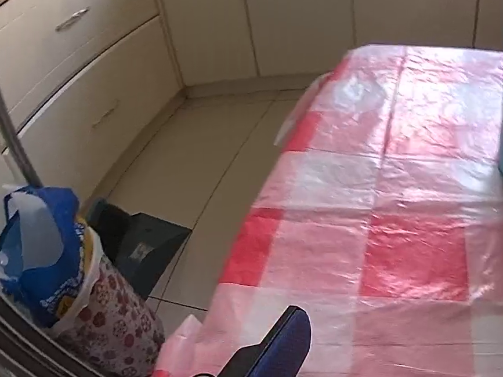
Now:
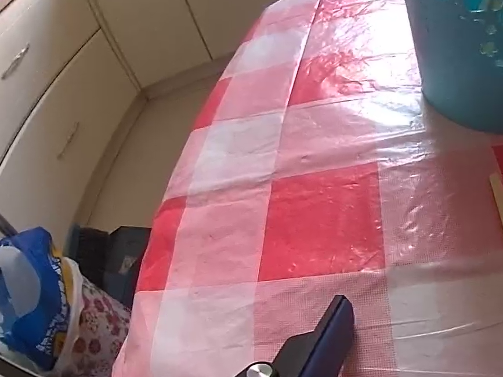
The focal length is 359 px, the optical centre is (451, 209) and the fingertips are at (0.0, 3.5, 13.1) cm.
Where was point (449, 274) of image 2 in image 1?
out of view
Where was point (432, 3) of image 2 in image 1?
out of view
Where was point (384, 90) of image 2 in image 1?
[467, 158]
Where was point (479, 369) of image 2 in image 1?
out of view
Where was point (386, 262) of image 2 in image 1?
[470, 296]
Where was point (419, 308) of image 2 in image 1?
[493, 334]
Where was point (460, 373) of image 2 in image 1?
out of view
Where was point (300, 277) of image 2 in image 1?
[399, 298]
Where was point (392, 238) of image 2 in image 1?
[475, 279]
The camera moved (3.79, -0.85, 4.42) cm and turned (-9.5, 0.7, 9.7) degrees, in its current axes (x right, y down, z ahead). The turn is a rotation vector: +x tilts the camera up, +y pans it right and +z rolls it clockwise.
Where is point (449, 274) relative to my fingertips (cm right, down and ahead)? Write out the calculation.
Match in image 1: out of view, so can't triangulate
Depth ≈ 13.4 cm
Right of the camera = (x - centre x) * depth / focal length = (449 - 451) * 13.4 / 359 = -0.1 cm
Down from the camera = (y - centre y) * depth / focal length = (274 - 209) * 13.4 / 359 = 2.4 cm
From the fingertips = (right, down, depth) - fingertips = (-0.1, 2.4, 13.4) - (0.0, 3.5, 13.1) = (-0.1, -1.1, 0.3) cm
If I closed now, would that point be between the fingertips? maybe
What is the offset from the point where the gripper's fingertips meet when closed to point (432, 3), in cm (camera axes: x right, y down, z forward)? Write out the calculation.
Match in image 1: out of view, so can't triangulate
Depth ≈ 12.7 cm
Right of the camera ≈ -0.7 cm
Down from the camera ≈ -8.3 cm
From the fingertips = (right, down, depth) - fingertips = (-0.7, -8.3, 12.7) - (0.0, 3.5, 13.1) = (-0.7, -11.8, -0.4) cm
If I closed now, would that point be between the fingertips? no
